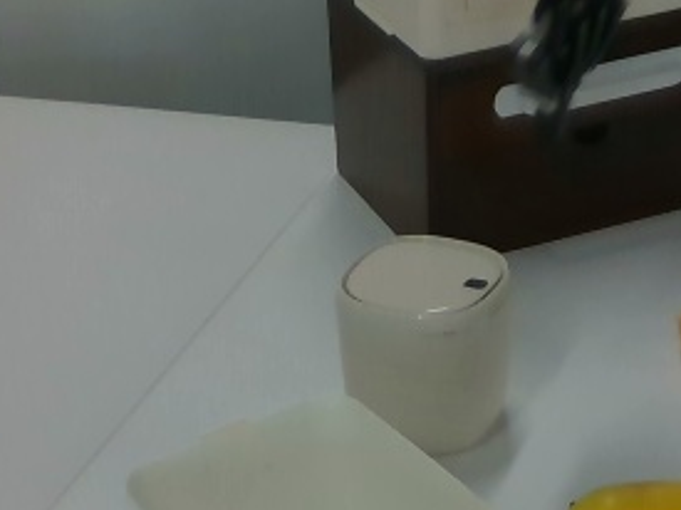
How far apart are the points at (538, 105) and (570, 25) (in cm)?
7.8
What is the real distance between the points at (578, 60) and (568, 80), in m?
0.020
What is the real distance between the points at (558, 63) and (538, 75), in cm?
4.2
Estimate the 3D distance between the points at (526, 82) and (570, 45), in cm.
4.1
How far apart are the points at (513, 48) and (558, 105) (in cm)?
8.4
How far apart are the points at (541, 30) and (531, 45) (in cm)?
1.2
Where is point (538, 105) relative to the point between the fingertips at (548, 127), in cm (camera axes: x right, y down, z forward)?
-1.1, -1.1, -2.5
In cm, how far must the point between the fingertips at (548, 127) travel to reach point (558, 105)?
2.9
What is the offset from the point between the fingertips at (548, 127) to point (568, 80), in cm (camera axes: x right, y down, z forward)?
0.7, -2.3, -4.8
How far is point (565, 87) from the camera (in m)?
1.095
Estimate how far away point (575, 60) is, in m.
1.072
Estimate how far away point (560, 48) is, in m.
1.058
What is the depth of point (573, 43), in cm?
106.0
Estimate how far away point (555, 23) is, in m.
1.033
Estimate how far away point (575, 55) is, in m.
1.067
